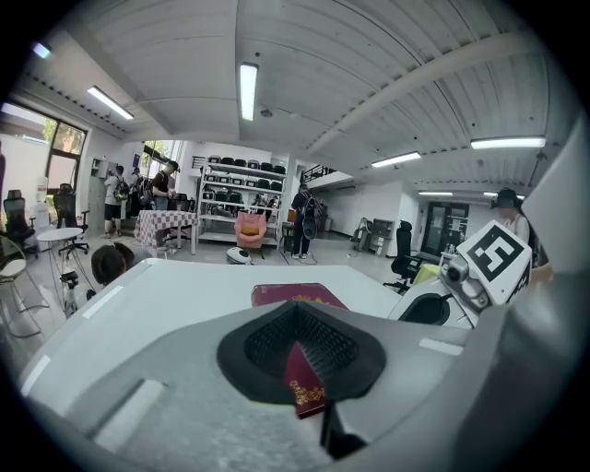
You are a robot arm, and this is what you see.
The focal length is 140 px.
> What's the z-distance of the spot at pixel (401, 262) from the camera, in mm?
Maybe 1903mm.
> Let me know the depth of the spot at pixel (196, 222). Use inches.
Around 90.1in.
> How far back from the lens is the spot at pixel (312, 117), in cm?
Looks like 231.2cm.
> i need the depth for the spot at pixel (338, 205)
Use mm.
Maybe 6463mm.
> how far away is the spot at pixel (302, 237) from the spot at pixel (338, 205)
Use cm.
My estimate is 407.4cm.
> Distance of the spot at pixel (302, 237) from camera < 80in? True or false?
False
